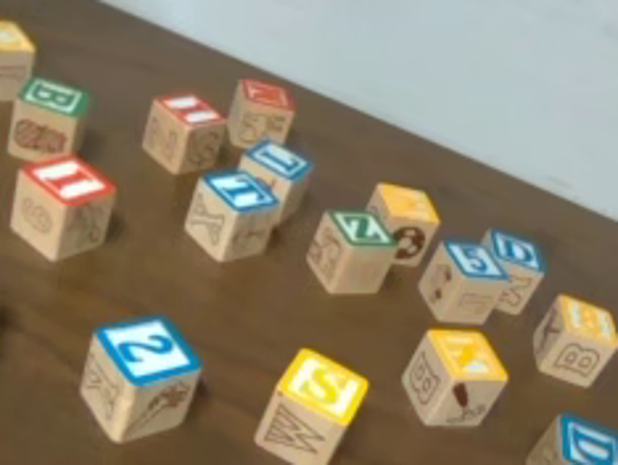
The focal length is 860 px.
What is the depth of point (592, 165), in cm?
60.0
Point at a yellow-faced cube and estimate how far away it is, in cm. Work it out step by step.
Position in the image: (320, 392)
Edge pixels: (285, 457), (337, 362)
Apparent size = sqrt((337 - 285)**2 + (457 - 362)**2) = 108 px
True size ~ 4.1 cm
Depth = focal length * true size / apparent size = 860 * 4.1 / 108 = 32.6 cm
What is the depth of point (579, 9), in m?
0.543
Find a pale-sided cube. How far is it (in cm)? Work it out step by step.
Position in the image: (143, 365)
Edge pixels: (82, 393), (199, 361)
Apparent size = sqrt((199 - 82)**2 + (393 - 361)**2) = 121 px
True size ~ 4.5 cm
Depth = focal length * true size / apparent size = 860 * 4.5 / 121 = 32.0 cm
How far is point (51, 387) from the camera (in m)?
0.318
